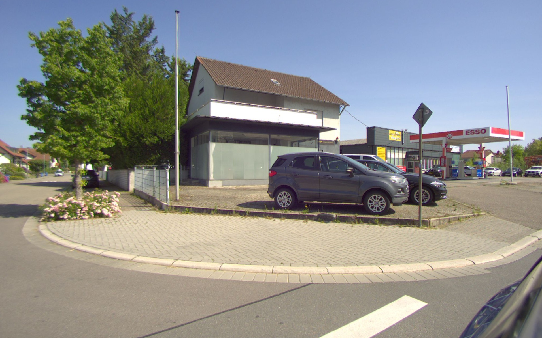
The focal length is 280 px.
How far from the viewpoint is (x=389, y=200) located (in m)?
7.14

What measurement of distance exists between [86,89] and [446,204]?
11.8 meters

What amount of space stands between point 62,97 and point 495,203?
14965mm

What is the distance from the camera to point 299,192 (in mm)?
8031

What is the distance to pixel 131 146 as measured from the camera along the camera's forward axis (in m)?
17.3

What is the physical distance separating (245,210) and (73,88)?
666 centimetres

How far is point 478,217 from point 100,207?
1083 cm

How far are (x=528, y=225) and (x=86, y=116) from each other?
39.6 feet

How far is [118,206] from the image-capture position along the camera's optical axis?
415 inches

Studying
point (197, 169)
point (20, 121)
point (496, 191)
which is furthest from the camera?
point (197, 169)

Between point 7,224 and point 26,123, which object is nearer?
point 7,224

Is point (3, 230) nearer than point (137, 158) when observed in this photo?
Yes

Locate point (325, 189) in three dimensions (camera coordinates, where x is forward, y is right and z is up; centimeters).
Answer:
(773, 148, -55)

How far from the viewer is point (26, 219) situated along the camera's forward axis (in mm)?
8509

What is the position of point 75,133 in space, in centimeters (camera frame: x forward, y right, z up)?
(831, -582, 102)

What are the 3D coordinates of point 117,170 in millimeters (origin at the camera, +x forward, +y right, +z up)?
(23331, -12812, -149)

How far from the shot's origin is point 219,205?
8855 mm

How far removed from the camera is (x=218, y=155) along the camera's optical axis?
1549 centimetres

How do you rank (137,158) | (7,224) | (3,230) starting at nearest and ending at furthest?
(3,230) → (7,224) → (137,158)

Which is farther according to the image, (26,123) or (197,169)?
(197,169)

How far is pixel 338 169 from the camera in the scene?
354 inches

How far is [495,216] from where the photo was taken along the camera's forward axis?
792 cm

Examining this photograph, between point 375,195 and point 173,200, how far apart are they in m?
6.67
